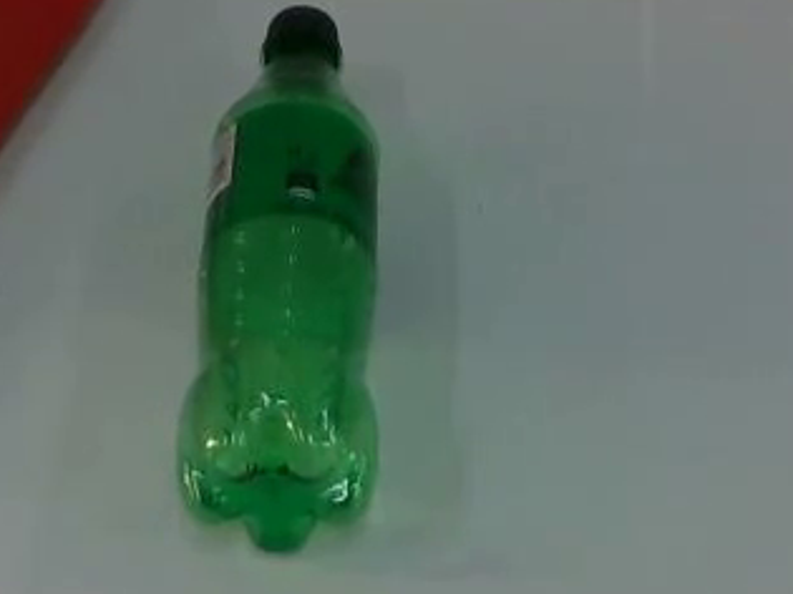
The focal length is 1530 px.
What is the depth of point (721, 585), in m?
0.473
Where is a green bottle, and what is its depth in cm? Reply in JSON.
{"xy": [280, 424], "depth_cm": 45.0}
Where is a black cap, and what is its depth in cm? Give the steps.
Location: (300, 33)
Endpoints: (268, 34), (339, 37)
Span in pixels = sqrt((339 - 268)^2 + (37 - 34)^2) = 71 px
Actual span: about 2.7 cm
Distance = focal length * actual span / span in pixels = 1530 * 2.7 / 71 = 58.2 cm
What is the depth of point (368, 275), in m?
0.504
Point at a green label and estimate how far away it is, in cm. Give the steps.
Location: (295, 159)
Endpoints: (215, 163), (376, 181)
Span in pixels = sqrt((376 - 215)^2 + (181 - 163)^2) = 162 px
Actual span: about 5.5 cm
Distance = focal length * actual span / span in pixels = 1530 * 5.5 / 162 = 51.9 cm
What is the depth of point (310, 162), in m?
0.514
